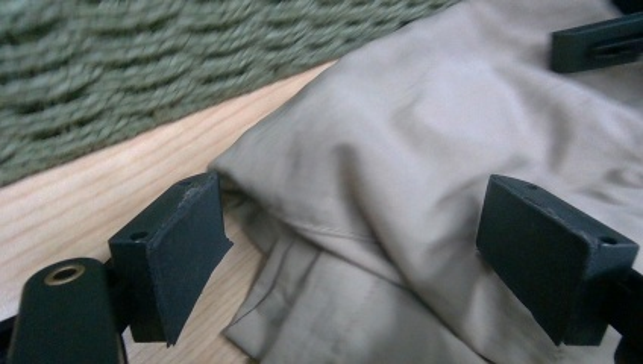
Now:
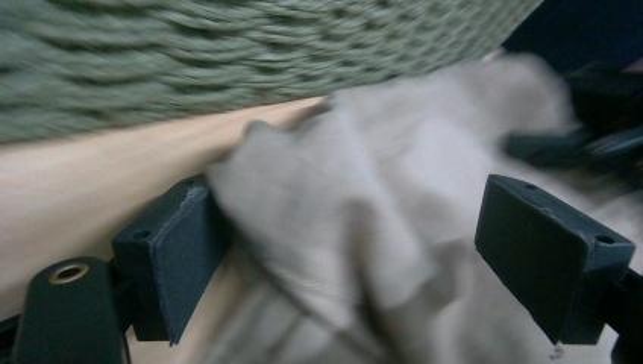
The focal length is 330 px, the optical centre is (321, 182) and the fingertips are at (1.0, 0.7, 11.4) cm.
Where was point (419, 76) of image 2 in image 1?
[437, 14]
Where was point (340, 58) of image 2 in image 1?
[344, 19]
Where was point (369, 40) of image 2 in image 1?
out of view
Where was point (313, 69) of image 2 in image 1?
[320, 36]
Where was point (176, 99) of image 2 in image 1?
[204, 90]
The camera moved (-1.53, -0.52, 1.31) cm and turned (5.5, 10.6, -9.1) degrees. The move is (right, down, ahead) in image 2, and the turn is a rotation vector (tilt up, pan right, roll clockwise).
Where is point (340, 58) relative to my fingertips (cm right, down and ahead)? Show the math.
In image 1: (344, 19)
Lens distortion: small
Corrected for the turn = (344, 19) rotated by (-5.5, -10.6, 9.1) degrees = (305, 58)
Disparity in x = 305 - 340 = -35 px
Pixels from centre = 305 - 321 = -16 px
Depth = (focal length * move right - pixels from centre * move ahead) / disparity = (330 * (-1.53) - (-16) * 1.31) / (-35) = (-504.9 - (-20.96)) / (-35) = -483.94 / (-35) = 13.8 cm
Right of the camera = (x - centre x) * depth / focal length = (340 - 321) * 13.8 / 330 = 0.8 cm
Down from the camera = (y - centre y) * depth / focal length = (58 - 182) * 13.8 / 330 = -5.2 cm
From the fingertips = (right, down, depth) - fingertips = (0.8, -5.2, 13.8) - (1.0, 0.7, 11.4) = (-0.2, -5.9, 2.4) cm
Would closing now pinch that exact spot? no
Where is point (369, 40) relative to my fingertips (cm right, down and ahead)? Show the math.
In image 1: out of view, so can't triangulate
Depth by eye: about 14.6 cm
Right of the camera = (x - centre x) * depth / focal length = (369 - 321) * 14.6 / 330 = 2.1 cm
Down from the camera = (y - centre y) * depth / focal length = (40 - 182) * 14.6 / 330 = -6.3 cm
From the fingertips = (right, down, depth) - fingertips = (2.1, -6.3, 14.6) - (1.0, 0.7, 11.4) = (1.1, -7.0, 3.2) cm
Would closing now pinch that exact spot? no
